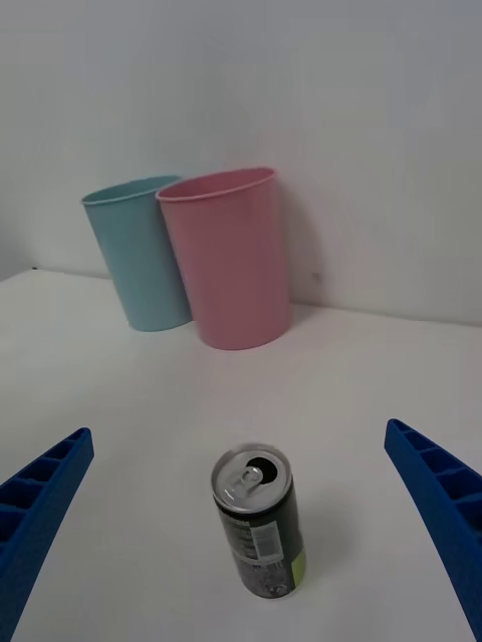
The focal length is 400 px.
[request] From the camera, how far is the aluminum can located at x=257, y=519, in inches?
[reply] 9.1 in
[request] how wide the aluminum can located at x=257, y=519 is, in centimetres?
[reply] 4.8 cm
